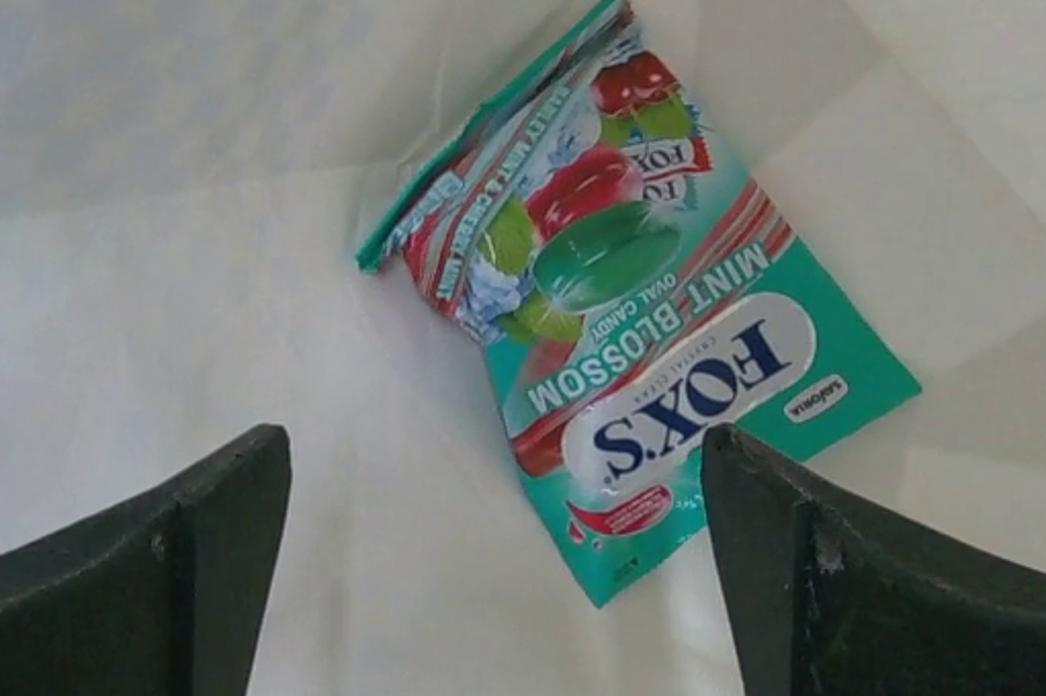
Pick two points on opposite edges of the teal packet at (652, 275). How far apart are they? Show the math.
True size ≈ 10.9 cm
Edges: (496, 395), (763, 192)
Apparent size = √((763 - 496)² + (395 - 192)²) = 335 px
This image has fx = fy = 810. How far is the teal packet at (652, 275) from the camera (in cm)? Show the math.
Depth = focal length × true size / apparent size = 810 × 10.9 / 335 = 26.4 cm
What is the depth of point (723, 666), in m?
0.286
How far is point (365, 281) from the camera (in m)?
0.290
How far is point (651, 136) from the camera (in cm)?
26.3
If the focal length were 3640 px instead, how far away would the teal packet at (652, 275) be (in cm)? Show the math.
Depth = focal length × true size / apparent size = 3640 × 10.9 / 335 = 118.4 cm
